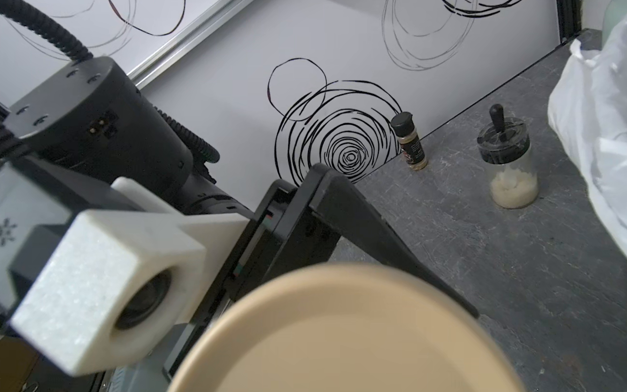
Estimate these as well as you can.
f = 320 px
If I'm looking through this camera, how far away is the spot at pixel (195, 372) in mm? Leave out the unit.
=> 65
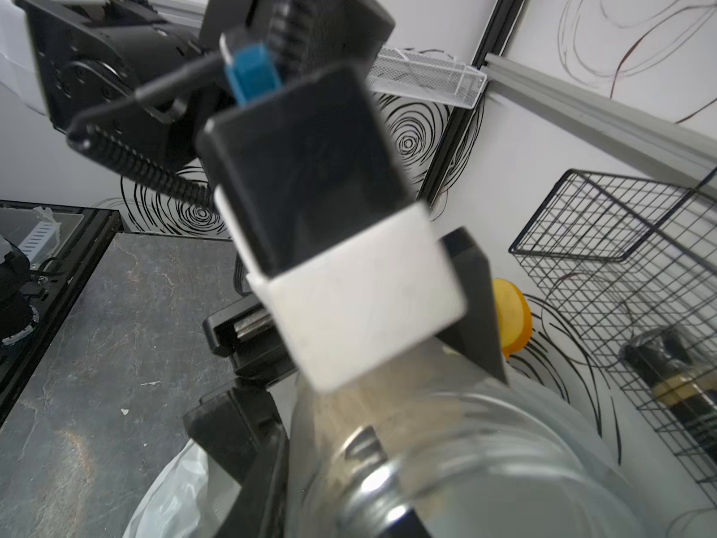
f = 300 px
If I'm looking through this camera, how far away is the spot at pixel (46, 294) in mm? Leave out the unit.
=> 443
